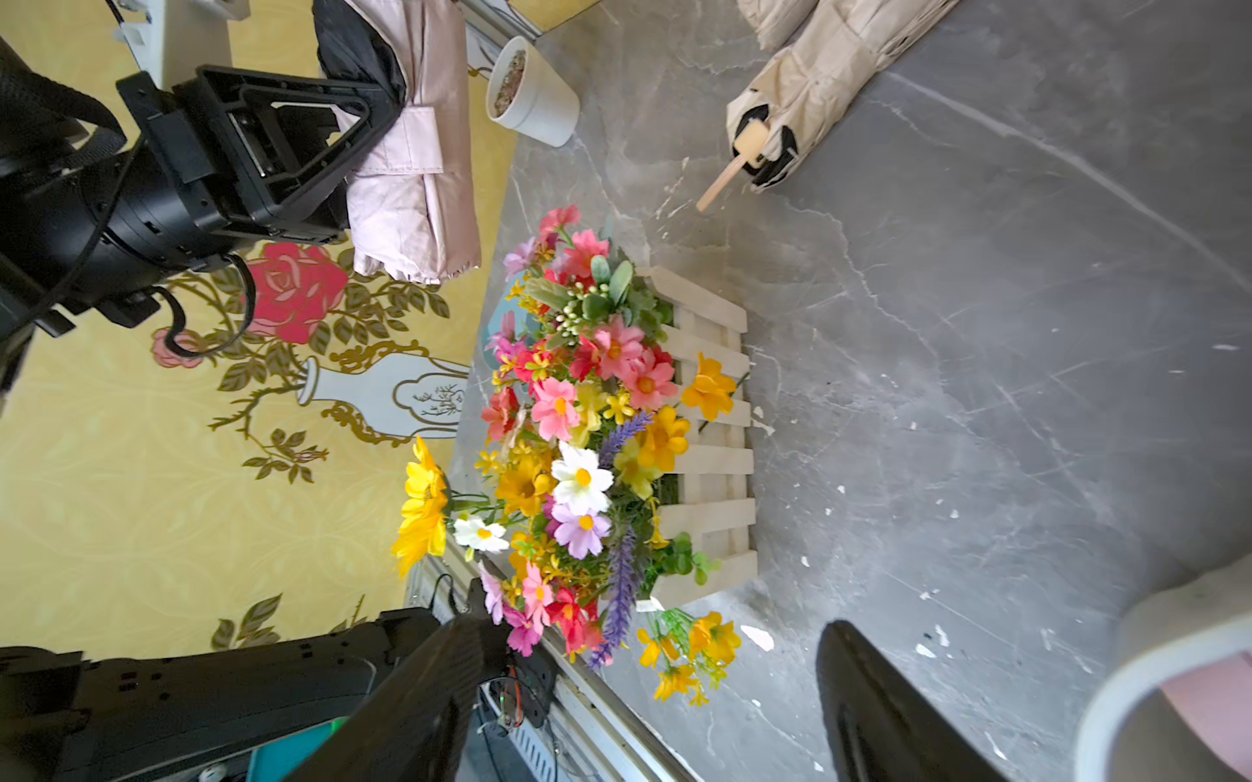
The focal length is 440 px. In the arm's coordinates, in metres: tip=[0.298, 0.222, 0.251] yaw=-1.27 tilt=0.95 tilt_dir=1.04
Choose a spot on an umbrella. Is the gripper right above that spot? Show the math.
Umbrella: pixel (858, 34)
Where the gripper would land: (917, 540)
Error right in the image: about 0.005 m (measured in the arm's xy plane; from this camera angle, the point appears left of the landing spot)
Error up in the image: about 0.298 m
Image right, in the arm's axes = (cos(yaw), sin(yaw)) = (cos(-1.27), sin(-1.27)) = (0.296, -0.955)
Image up, in the arm's axes = (-sin(yaw), cos(yaw)) = (0.955, 0.296)
Move = error right * image right + error up * image up = 0.005 * (0.296, -0.955) + 0.298 * (0.955, 0.296) = (0.286, 0.083) m
New position = tip + move = (0.298, 0.222) + (0.286, 0.083) = (0.584, 0.305) m
Length of the move = sqrt(0.286^2 + 0.083^2) = 0.298 m
Lined up (within 0.02 m)? 0.298 >= 0.02, so no
